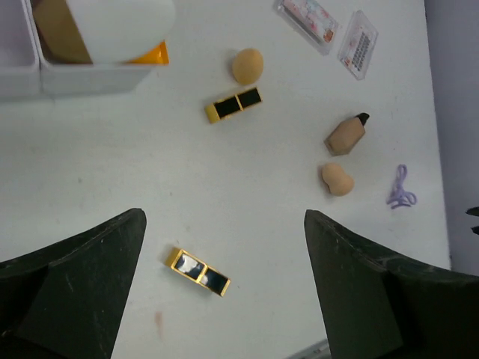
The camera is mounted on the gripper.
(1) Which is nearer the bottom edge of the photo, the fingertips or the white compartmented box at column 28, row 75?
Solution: the fingertips
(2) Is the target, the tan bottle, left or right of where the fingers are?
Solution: right
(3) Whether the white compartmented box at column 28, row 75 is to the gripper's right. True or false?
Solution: false
